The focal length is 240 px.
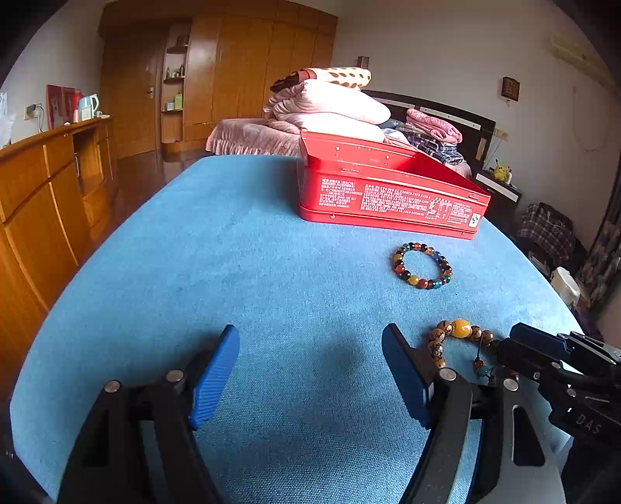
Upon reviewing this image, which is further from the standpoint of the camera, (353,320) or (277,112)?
(277,112)

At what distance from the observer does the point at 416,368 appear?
76 mm

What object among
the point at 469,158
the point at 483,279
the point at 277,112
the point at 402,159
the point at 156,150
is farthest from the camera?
the point at 156,150

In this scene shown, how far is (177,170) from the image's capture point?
2.135 meters

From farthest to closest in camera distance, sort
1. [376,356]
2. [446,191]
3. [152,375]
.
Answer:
[446,191] → [376,356] → [152,375]

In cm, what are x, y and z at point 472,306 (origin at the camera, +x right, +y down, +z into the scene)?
(13.8, 3.6, 16.8)

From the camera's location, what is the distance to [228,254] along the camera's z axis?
0.613ft

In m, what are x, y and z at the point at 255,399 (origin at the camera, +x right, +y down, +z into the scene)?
(-0.026, 0.065, 0.099)

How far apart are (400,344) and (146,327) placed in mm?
141

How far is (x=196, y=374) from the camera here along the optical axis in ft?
0.223

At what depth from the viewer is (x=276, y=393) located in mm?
104

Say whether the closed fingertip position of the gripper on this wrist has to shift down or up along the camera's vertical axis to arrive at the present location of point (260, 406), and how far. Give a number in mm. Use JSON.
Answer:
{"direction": "down", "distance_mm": 32}

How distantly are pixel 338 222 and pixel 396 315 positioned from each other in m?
0.127

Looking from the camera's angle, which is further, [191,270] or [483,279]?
[483,279]

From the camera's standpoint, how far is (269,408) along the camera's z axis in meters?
0.096

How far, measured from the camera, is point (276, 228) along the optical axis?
0.227 metres

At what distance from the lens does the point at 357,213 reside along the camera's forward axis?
24.2 cm

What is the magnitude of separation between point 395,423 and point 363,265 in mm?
128

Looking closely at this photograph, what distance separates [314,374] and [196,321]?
0.076 metres

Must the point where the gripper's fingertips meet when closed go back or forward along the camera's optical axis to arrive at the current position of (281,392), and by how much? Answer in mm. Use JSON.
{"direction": "back", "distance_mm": 26}

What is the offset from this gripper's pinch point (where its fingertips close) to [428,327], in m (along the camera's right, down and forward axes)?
(0.082, 0.009, 0.017)

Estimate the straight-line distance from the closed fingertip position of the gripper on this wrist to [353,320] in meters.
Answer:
0.032

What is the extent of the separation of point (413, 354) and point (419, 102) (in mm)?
3070

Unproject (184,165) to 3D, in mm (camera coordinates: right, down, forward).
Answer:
(-1467, -1153, 2335)

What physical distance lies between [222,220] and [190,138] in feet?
10.828

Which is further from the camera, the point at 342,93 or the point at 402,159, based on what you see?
the point at 342,93

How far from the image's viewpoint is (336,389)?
0.356 ft
